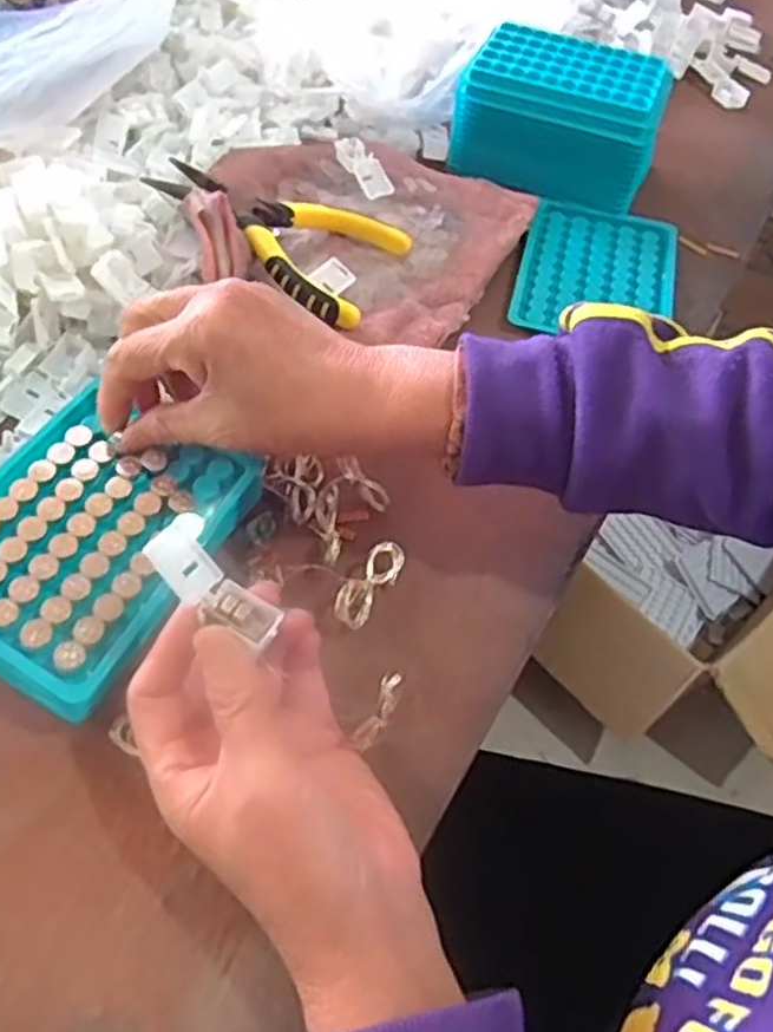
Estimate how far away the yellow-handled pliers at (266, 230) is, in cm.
50.2
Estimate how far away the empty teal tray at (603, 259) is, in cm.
53.5
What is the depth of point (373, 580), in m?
0.368
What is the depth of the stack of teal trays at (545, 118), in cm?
57.9
